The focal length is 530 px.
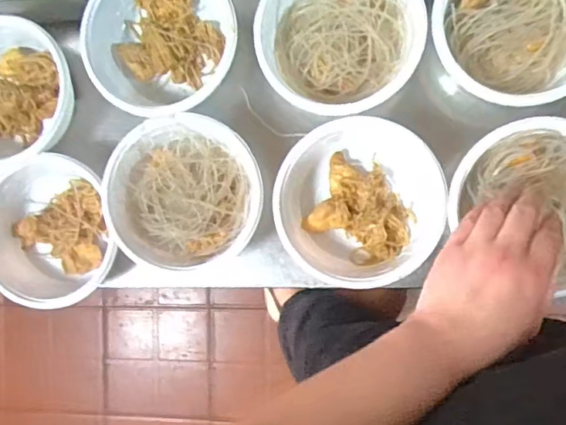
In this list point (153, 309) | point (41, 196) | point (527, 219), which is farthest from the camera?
point (153, 309)

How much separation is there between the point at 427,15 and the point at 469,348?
1.087 ft

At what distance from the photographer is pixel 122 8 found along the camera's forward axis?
61.5 cm

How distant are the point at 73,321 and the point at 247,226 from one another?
106.9cm

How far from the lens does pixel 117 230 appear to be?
0.579 metres

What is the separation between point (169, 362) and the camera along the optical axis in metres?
1.438

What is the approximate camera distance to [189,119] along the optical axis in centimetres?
58.1

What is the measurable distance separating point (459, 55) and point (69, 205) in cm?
46.9

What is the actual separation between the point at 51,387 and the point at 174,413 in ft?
1.271

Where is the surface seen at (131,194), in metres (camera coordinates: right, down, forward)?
(-0.170, -0.020, 0.594)

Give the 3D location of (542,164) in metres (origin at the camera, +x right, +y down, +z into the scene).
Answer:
(0.256, -0.047, 0.546)

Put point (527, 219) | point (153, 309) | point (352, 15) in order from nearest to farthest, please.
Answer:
1. point (527, 219)
2. point (352, 15)
3. point (153, 309)

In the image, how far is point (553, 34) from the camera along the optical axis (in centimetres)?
55.5

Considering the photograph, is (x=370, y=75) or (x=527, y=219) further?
(x=370, y=75)

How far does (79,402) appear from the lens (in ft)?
4.845

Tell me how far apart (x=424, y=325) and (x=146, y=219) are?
327mm

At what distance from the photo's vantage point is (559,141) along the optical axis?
21.44 inches

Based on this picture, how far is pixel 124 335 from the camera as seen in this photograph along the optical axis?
1.458 m

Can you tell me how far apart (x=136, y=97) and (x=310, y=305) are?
1.446 feet

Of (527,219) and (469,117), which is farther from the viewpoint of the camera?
(469,117)

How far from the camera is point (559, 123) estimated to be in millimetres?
546

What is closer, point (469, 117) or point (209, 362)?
point (469, 117)

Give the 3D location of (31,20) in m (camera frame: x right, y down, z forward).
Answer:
(-0.285, -0.217, 0.598)
